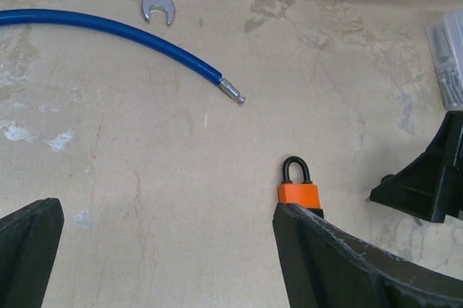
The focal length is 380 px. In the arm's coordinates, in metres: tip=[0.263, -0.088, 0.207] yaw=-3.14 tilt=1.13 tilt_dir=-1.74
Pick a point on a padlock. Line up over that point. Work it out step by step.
Padlock: pixel (299, 194)
Going straight down, the gripper lands at: (98, 228)
Gap right in the picture ≈ 0.194 m
Gap up in the picture ≈ 0.038 m
Picture right, in the arm's axes = (cos(yaw), sin(yaw)) = (cos(-3.14), sin(-3.14)) = (-1.000, -0.002)
Picture up, in the arm's axes = (-sin(yaw), cos(yaw)) = (0.002, -1.000)
Move = gap right · picture right + gap up · picture up = 0.194 · (-1.000, -0.002) + 0.038 · (0.002, -1.000) = (-0.194, -0.038) m
New position = tip + move = (0.263, -0.088) + (-0.194, -0.038) = (0.069, -0.126) m
Length of the move = √((-0.194)² + (-0.038)²) = 0.198 m
Lined up before the move (within 0.02 m)? 0.198 ≥ 0.02, so no
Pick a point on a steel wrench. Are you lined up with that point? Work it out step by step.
Steel wrench: pixel (157, 2)
Going straight down, the gripper lands at: (98, 228)
Gap right in the picture ≈ 0.041 m
Gap up in the picture ≈ 0.224 m
Picture right, in the arm's axes = (cos(yaw), sin(yaw)) = (cos(-3.14), sin(-3.14)) = (-1.000, -0.002)
Picture up, in the arm's axes = (-sin(yaw), cos(yaw)) = (0.002, -1.000)
Move = gap right · picture right + gap up · picture up = 0.041 · (-1.000, -0.002) + 0.224 · (0.002, -1.000) = (-0.041, -0.224) m
New position = tip + move = (0.263, -0.088) + (-0.041, -0.224) = (0.222, -0.312) m
Length of the move = √((-0.041)² + (-0.224)²) = 0.228 m
Lined up (within 0.02 m)? 0.228 ≥ 0.02, so no
